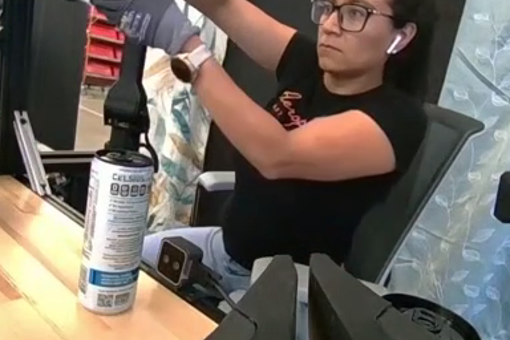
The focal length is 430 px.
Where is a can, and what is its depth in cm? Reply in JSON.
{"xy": [121, 168], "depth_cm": 39.3}
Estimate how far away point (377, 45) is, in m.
0.670
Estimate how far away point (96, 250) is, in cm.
41.1
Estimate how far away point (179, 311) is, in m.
0.464
